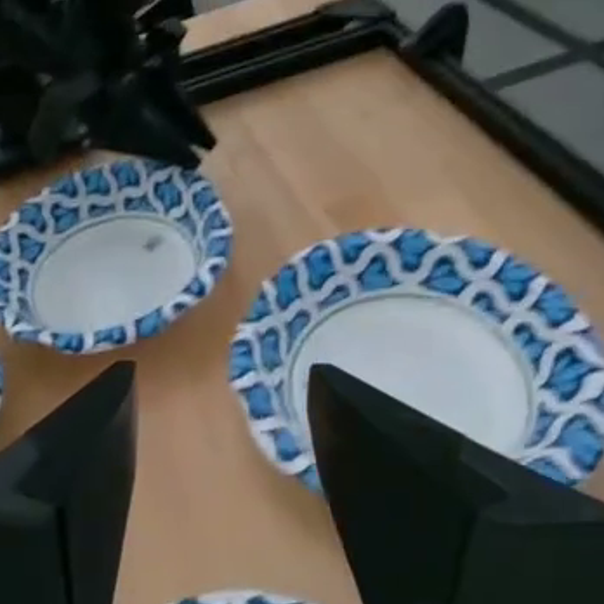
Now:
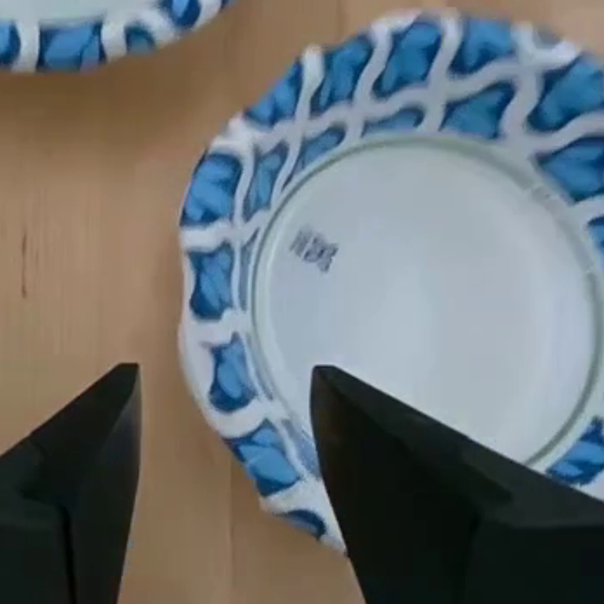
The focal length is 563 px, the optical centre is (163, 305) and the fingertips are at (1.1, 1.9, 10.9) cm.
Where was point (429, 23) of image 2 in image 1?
[320, 246]
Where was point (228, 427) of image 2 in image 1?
[292, 468]
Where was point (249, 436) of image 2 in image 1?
[306, 470]
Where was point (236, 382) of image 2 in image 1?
[290, 445]
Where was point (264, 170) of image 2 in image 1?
[267, 343]
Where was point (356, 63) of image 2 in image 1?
[291, 277]
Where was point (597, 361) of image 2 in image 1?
[524, 373]
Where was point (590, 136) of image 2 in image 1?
[437, 261]
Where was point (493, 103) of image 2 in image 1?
[378, 267]
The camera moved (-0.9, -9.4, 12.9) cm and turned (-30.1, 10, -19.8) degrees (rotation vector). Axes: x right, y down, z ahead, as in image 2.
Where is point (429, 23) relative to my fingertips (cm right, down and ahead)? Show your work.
Match in image 1: (320, 246)
Lens distortion: small
Without the rotation = (320, 246) rotated by (30.1, -10, 19.8) degrees = (306, -34)
Parallax in x = 306 − 429 = -123 px
Pixels from centre = 306 − 163 = 143 px
Depth = (focal length × move right − pixels from centre × move ahead) / parallax = (563 × (-0.9) − 143 × 12.9) / (-123) = (-506.7 − 1844.7) / (-123) = -2351.4 / (-123) = 19.1 cm
Right of the camera ≈ 9.1 cm
Down from the camera ≈ -9.7 cm
From the fingertips = (right, down, depth) − fingertips = (9.1, -9.7, 19.1) − (1.1, 1.9, 10.9) = (8.0, -11.6, 8.2) cm
Between the fingers? no
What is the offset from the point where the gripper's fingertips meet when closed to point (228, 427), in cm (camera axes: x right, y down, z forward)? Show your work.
Match in image 1: (292, 468)
Lens distortion: small
Without the rotation = (292, 468) rotated by (30.1, -10, 19.8) degrees = (180, 186)
Parallax in y = 186 − 427 = -241 px
Pixels from centre = 186 − 305 = -119 px
Depth = (focal length × move down − pixels from centre × move ahead) / parallax = (563 × (-9.4) − (-119) × 12.9) / (-241) = (-5292.2 − (-1535.1)) / (-241) = -3757.1 / (-241) = 15.6 cm
Right of the camera = (x − centre x) × depth / focal length = (228 − 163) × 15.6 / 563 = 1.8 cm
Down from the camera = (y − centre y) × depth / focal length = (427 − 305) × 15.6 / 563 = 3.4 cm
From the fingertips = (right, down, depth) − fingertips = (1.8, 3.4, 15.6) − (1.1, 1.9, 10.9) = (0.7, 1.5, 4.7) cm
Between the fingers? no
